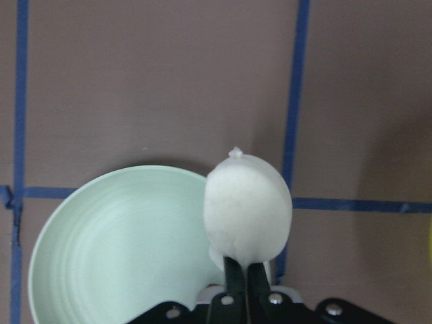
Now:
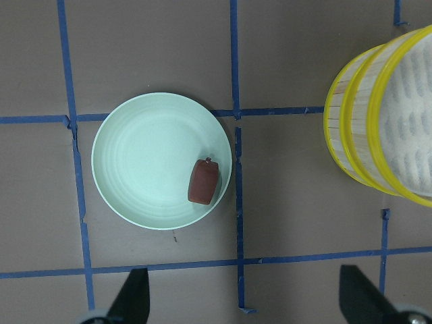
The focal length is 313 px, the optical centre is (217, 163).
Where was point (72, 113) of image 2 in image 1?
[17, 183]
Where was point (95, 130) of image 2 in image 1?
[48, 215]
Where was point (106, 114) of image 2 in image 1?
[71, 190]
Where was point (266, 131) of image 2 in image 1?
[334, 238]
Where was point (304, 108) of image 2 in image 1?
[400, 203]
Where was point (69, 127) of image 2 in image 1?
[9, 205]
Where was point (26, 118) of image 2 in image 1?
out of view
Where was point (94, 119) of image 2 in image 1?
[50, 195]
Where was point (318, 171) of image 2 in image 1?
[418, 312]
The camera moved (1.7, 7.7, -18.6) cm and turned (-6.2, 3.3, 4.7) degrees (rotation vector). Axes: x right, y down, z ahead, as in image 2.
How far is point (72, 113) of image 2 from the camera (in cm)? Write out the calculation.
In image 1: (17, 183)
Lens distortion: small
Without the rotation = (17, 183) rotated by (6.2, -3.3, -4.7) degrees = (-7, 167)
Shift in x = -7 - 72 = -79 px
Pixels from centre = -7 - 217 = -224 px
Depth = (focal length × move right - pixels from centre × move ahead) / shift = (313 × 1.7 - (-224) × (-18.6)) / (-79) = (532.1 - 4166.4) / (-79) = -3634.3 / (-79) = 46.0 cm
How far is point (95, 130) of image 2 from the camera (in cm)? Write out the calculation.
In image 1: (48, 215)
Lens distortion: small
Without the rotation = (48, 215) rotated by (6.2, -3.3, -4.7) degrees = (30, 196)
Shift in y = 196 - 130 = 66 px
Pixels from centre = 196 - 163 = 33 px
Depth = (focal length × move down - pixels from centre × move ahead) / shift = (313 × 7.7 - 33 × (-18.6)) / 66 = (2410.1 - (-613.8)) / 66 = 3023.9 / 66 = 45.8 cm
